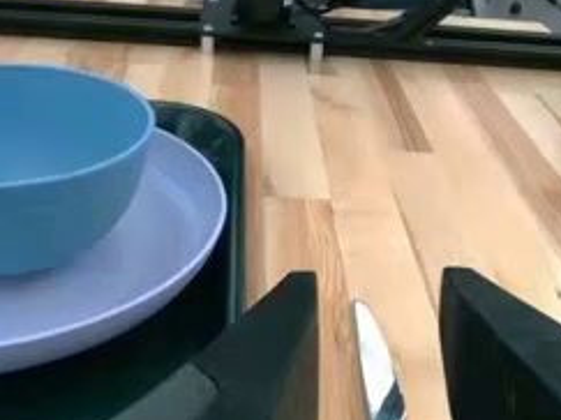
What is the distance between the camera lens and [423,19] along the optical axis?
75.1cm

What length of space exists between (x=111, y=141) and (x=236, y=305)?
11.9 cm

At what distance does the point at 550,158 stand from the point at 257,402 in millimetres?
561

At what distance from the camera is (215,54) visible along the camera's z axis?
73.6 cm

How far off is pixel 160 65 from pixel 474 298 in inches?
24.74

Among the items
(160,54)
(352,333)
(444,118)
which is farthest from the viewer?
(160,54)

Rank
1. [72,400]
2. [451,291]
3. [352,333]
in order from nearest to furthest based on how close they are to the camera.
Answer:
[451,291], [72,400], [352,333]

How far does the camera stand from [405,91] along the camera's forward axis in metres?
0.687

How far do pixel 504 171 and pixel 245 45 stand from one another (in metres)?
0.315

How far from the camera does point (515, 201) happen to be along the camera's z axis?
1.690ft

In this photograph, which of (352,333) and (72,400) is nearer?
(72,400)

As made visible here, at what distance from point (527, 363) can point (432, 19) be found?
72.1 cm

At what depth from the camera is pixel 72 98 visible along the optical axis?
42.4 cm

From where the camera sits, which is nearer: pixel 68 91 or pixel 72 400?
pixel 72 400

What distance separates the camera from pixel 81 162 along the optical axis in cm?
42.1

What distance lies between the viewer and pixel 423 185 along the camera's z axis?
52.5 centimetres

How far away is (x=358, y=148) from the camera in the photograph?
0.567m

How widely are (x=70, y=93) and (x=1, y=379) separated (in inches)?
6.62

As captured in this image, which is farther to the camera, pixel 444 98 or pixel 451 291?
pixel 444 98

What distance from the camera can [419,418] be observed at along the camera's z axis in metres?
0.331

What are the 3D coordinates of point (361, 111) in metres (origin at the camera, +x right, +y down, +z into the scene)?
(0.070, -0.084, 0.634)

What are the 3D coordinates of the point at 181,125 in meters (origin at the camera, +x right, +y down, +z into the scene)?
(-0.070, -0.060, 0.534)

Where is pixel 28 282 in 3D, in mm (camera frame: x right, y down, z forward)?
(-125, 36, 381)
